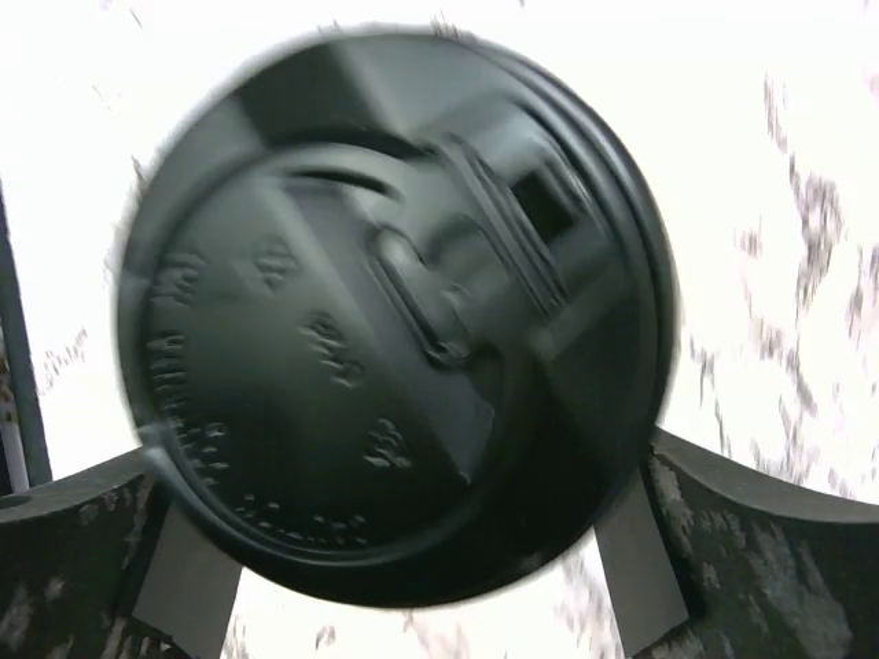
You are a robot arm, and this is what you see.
Prompt: Report fingertip-to-lid range. In centimetres, please. Format: JSON
Response: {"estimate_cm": 7.8}

